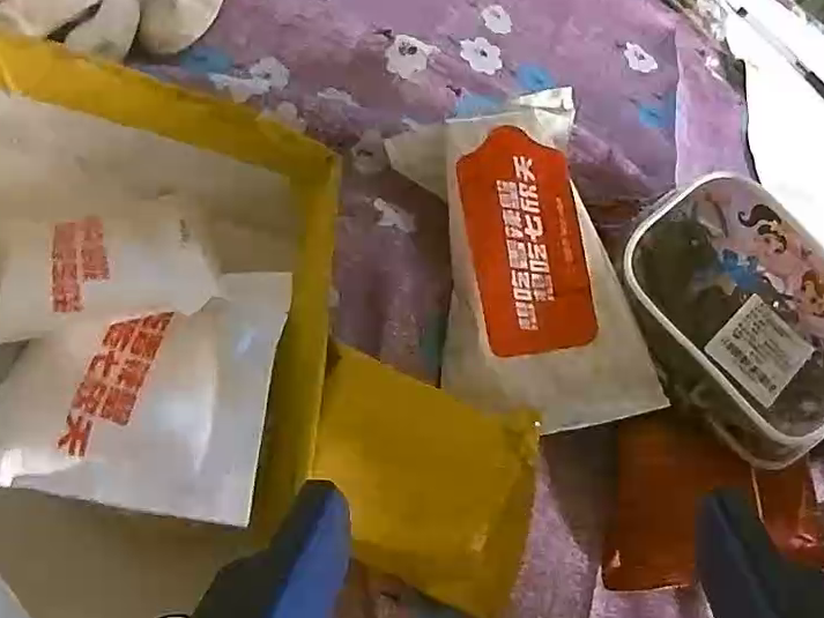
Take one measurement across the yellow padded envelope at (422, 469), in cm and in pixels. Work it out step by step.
Actual size ~ 5.3 cm
Opposite edges: (382, 577), (450, 395)
Apparent size = sqrt((450 - 382)**2 + (577 - 395)**2) = 194 px
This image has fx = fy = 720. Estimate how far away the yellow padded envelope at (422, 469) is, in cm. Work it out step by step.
Depth = focal length * actual size / apparent size = 720 * 5.3 / 194 = 19.7 cm
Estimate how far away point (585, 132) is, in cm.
32.4
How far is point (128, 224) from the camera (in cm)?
17.2
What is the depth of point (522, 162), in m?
0.236
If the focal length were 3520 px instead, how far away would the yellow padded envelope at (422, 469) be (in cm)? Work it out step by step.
Depth = focal length * actual size / apparent size = 3520 * 5.3 / 194 = 96.2 cm
